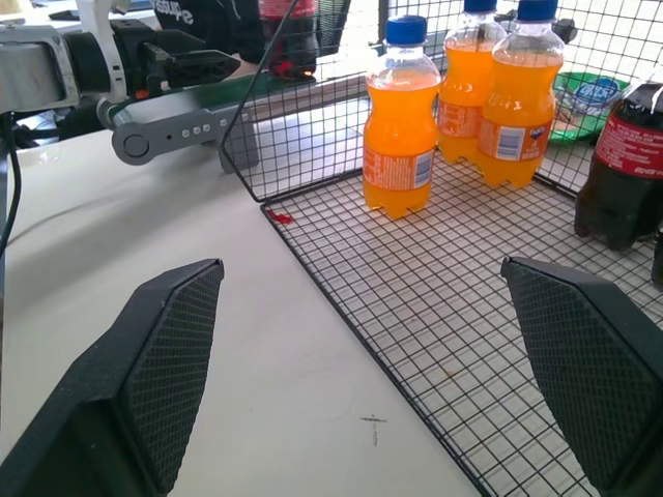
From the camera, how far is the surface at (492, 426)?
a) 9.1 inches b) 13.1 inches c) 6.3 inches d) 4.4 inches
a)
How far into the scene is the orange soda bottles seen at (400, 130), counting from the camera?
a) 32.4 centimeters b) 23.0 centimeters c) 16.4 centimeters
a)
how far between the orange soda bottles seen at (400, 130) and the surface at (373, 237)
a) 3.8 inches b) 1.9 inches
a)
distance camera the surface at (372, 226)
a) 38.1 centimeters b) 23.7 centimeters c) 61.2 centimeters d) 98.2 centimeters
a)
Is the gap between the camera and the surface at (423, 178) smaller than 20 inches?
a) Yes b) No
a)
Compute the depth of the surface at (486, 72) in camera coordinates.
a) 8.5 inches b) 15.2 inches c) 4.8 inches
b)
